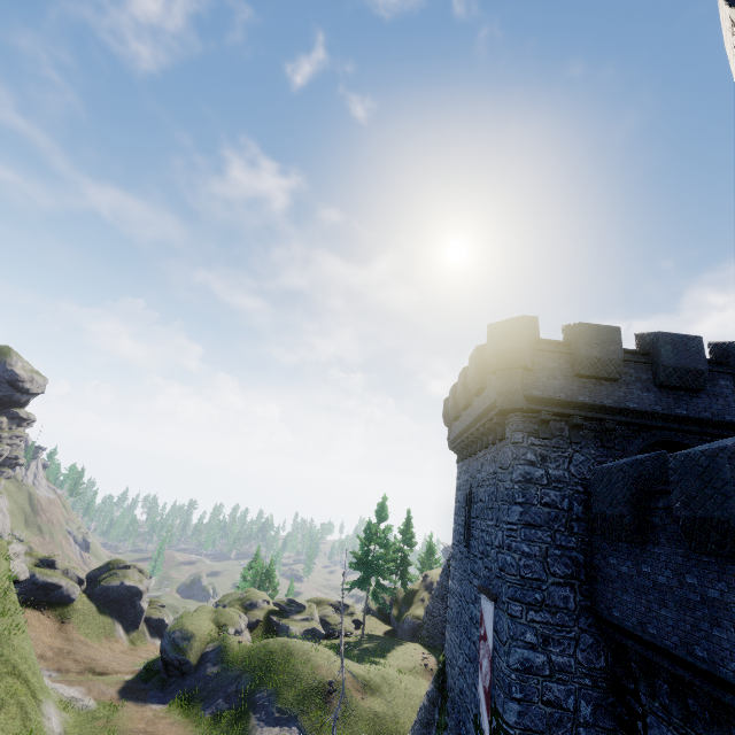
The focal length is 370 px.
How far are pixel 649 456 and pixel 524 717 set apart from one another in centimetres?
752

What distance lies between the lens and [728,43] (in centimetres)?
450

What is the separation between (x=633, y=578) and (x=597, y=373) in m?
5.87

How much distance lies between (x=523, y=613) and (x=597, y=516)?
3.52 metres

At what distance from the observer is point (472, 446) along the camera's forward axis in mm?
17828

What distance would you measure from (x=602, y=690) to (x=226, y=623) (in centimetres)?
2709

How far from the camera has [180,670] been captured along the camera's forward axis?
910 inches

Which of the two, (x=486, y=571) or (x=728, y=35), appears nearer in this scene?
(x=728, y=35)

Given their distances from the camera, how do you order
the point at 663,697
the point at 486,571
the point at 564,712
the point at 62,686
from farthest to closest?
the point at 62,686 > the point at 486,571 > the point at 564,712 > the point at 663,697

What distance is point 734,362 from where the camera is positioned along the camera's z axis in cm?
1205

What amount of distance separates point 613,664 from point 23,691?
22.3m

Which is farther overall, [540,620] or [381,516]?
[381,516]

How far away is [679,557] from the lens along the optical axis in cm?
760

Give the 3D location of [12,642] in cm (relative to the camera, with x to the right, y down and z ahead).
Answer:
(-1555, 1203, 1608)

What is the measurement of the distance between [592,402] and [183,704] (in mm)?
26148

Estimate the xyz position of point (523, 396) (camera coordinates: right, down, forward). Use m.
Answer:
(5.10, 0.96, 12.04)

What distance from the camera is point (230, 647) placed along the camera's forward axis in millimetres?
23547

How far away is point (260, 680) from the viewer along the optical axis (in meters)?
20.4

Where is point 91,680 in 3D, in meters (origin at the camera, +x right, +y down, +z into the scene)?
(-17.02, 19.28, 22.64)

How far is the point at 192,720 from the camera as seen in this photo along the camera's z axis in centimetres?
1906

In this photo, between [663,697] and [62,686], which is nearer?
[663,697]

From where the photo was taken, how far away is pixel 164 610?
136 feet

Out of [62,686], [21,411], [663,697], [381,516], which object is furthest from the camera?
[21,411]
